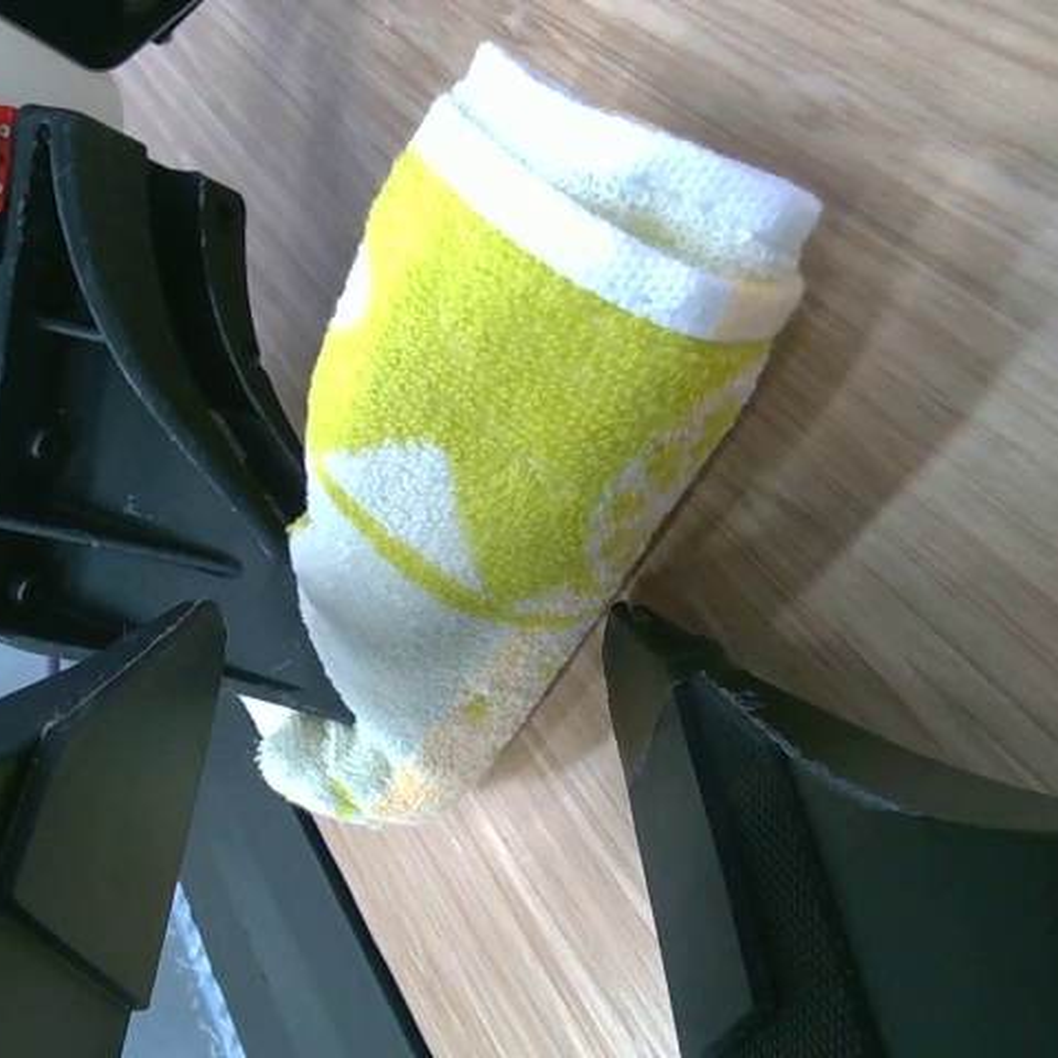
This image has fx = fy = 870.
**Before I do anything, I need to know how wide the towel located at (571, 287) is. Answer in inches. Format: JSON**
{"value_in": 2.2}

